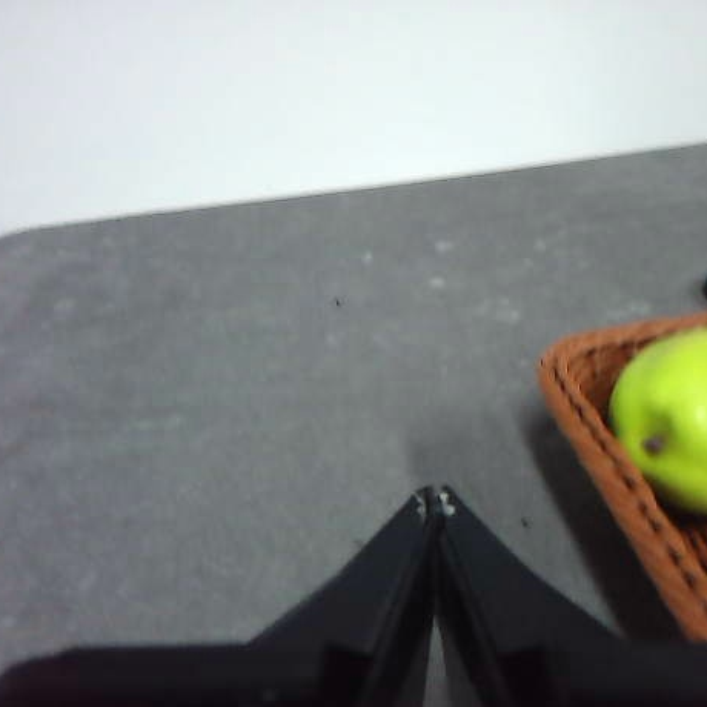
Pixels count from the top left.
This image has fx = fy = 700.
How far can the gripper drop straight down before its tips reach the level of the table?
The drop is 13.3 centimeters.

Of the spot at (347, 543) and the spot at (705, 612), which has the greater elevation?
It's the spot at (705, 612).

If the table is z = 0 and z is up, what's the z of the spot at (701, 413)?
Its height is 7.5 centimeters.

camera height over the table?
It's 22.5 centimeters up.

